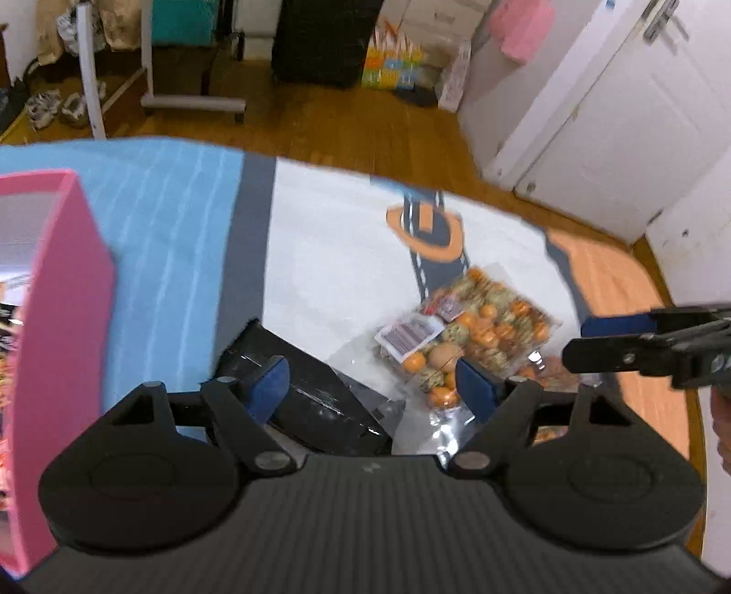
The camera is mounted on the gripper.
**Question:** How far is the surface at (654, 298) from where the picture was taken?
**Answer:** 42.4 cm

**Question:** How far is the surface at (219, 373) from where the picture was taken?
**Answer:** 19.8 cm

**Question:** How far is the surface at (458, 76) from where the picture was taken?
**Answer:** 130.6 cm

**Question:** How far is the surface at (635, 299) from where the picture was taken?
**Answer:** 37.5 cm

**Question:** How far is the surface at (241, 468) from where the picture was taken?
**Answer:** 5.9 cm

